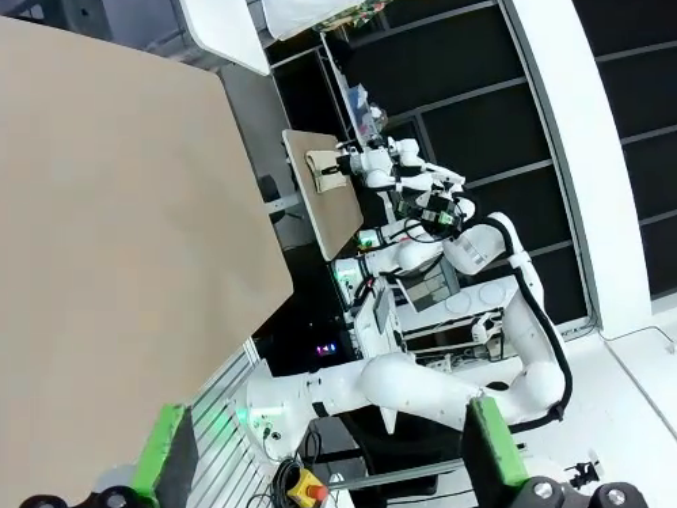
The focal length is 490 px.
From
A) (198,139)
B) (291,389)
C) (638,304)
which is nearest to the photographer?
(198,139)

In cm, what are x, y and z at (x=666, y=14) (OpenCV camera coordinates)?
(286.0, -212.2, 326.3)

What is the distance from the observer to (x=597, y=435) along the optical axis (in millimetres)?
2560

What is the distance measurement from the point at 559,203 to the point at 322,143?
251.0cm

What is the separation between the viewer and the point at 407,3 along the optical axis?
3.963m

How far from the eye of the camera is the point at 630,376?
2981 millimetres

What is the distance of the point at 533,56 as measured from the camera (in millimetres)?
3629

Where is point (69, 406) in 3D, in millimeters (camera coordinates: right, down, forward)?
(-291, 163, 461)

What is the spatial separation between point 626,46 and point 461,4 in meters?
1.476

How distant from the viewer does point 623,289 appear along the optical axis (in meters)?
3.748

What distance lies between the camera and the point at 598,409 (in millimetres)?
2824

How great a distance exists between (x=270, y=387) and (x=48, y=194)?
2.393 feet

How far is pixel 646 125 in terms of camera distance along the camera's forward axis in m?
3.508

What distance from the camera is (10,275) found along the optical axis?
436 millimetres

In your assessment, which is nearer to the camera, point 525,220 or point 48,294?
point 48,294

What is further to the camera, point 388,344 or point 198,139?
point 388,344

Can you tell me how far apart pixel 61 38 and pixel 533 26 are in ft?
12.776

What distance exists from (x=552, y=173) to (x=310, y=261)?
9.168ft

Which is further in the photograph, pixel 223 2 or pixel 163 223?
pixel 223 2

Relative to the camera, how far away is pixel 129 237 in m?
0.662

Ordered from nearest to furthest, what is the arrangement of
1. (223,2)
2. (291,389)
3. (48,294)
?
(48,294)
(291,389)
(223,2)

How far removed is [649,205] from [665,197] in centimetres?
17.9

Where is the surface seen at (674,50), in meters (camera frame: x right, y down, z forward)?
(2.909, -1.789, 3.313)
